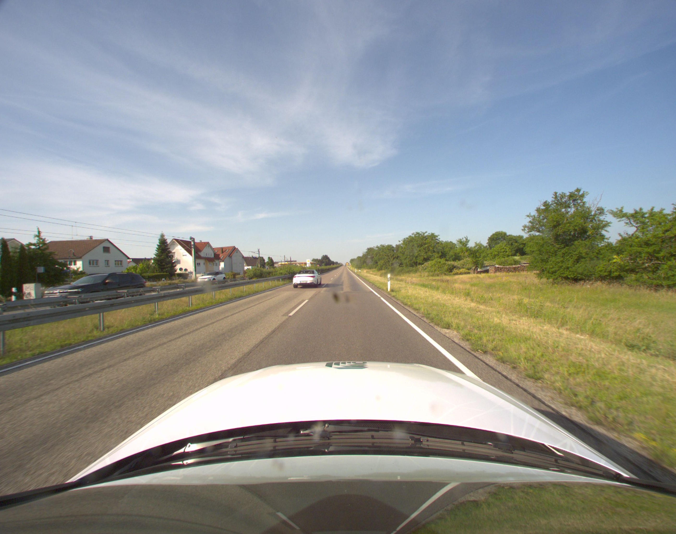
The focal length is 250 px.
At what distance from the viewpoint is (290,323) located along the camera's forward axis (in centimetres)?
705

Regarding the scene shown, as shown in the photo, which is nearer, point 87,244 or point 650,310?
point 650,310

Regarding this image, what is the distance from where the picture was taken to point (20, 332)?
6.12 m

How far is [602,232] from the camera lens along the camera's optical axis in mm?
18560

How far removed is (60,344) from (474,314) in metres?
10.7

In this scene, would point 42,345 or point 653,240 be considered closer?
point 42,345

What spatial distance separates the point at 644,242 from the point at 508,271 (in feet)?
109

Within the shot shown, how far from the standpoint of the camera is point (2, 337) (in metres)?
4.95

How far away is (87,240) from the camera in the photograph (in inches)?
2111

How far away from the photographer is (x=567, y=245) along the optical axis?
18.7 metres

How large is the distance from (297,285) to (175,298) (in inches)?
336

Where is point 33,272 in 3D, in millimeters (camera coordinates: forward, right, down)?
(30330, -37107, 856)

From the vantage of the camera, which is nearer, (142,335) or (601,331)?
(142,335)

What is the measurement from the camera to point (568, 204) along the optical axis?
64.1ft

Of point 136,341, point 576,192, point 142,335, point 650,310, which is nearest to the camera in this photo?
point 136,341

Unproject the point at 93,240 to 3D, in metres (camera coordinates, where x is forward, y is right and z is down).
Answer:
(52.61, -51.85, -5.16)

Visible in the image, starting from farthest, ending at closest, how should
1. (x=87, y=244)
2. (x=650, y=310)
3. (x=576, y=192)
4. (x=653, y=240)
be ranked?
1. (x=87, y=244)
2. (x=576, y=192)
3. (x=653, y=240)
4. (x=650, y=310)

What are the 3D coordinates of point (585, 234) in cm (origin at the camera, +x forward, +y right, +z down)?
(1787, 1717, -215)

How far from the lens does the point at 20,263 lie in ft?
93.0

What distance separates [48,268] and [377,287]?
1601 inches

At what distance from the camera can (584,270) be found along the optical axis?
1583 cm

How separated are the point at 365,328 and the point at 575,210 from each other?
21.8m

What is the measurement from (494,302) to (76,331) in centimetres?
1633
